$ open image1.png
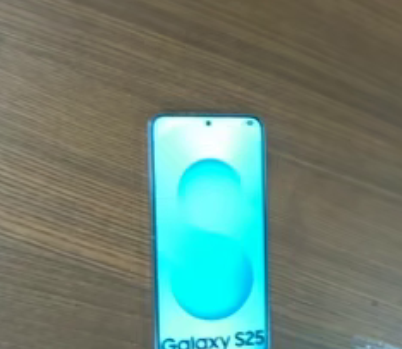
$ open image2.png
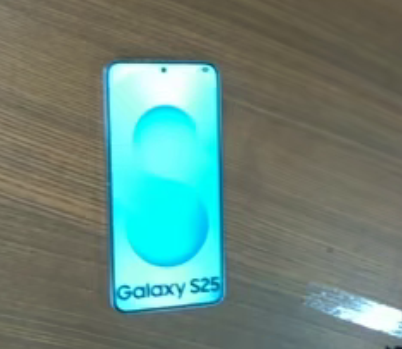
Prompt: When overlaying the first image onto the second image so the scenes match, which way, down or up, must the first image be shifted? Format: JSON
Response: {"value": "up"}

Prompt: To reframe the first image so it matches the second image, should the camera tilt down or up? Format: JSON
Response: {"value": "down"}

